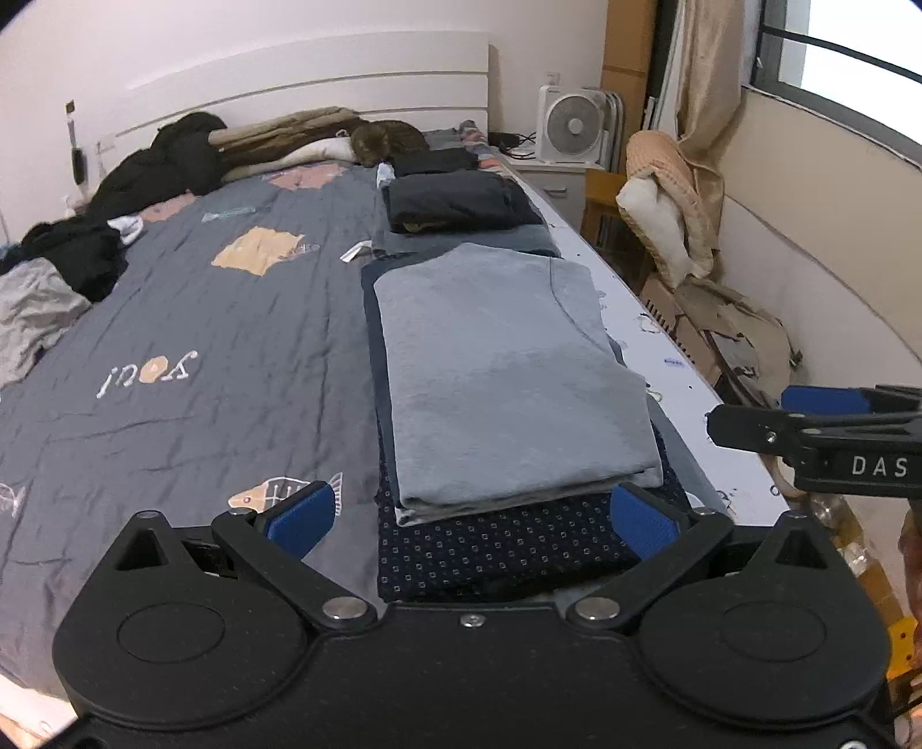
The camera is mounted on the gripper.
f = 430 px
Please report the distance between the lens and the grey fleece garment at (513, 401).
around 34.9 cm
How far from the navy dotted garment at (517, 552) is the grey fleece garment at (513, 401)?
around 12.0 cm
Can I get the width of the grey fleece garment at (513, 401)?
around 19.5 cm
